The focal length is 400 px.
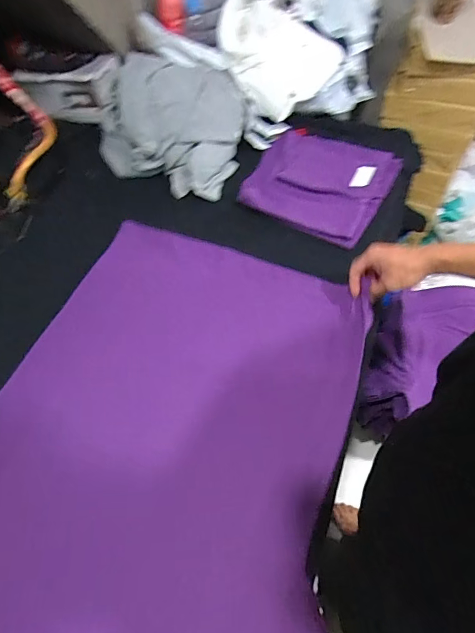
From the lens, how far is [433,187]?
4.967 ft

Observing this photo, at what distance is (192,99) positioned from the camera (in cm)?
86.3

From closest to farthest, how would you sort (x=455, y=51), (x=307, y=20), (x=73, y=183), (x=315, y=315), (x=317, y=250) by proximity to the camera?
(x=315, y=315), (x=317, y=250), (x=73, y=183), (x=307, y=20), (x=455, y=51)

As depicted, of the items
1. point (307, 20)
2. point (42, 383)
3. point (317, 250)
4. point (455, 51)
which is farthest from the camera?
point (455, 51)

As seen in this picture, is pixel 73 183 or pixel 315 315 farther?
pixel 73 183

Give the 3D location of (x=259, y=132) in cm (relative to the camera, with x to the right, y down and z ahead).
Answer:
(5.3, -44.7, 96.8)

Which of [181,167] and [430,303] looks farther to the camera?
[430,303]

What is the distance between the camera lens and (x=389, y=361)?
1.01 metres

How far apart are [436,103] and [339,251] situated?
0.85 m

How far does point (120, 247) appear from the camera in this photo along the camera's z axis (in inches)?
29.44

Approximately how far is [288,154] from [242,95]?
18.0cm

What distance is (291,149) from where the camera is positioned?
3.012 ft

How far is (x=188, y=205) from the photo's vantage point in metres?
0.88

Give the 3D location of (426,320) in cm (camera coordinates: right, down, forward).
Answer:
(48.1, 0.9, 101.6)

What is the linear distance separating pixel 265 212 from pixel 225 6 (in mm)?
541

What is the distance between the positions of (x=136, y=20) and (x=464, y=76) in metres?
0.99

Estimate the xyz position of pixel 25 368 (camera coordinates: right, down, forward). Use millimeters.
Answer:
(-337, 83, 634)

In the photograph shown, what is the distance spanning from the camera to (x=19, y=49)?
92.3cm

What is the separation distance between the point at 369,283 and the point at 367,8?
1076mm

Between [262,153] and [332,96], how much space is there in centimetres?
22.5

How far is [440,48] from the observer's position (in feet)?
3.95

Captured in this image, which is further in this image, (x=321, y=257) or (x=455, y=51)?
(x=455, y=51)

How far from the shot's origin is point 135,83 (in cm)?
86.8
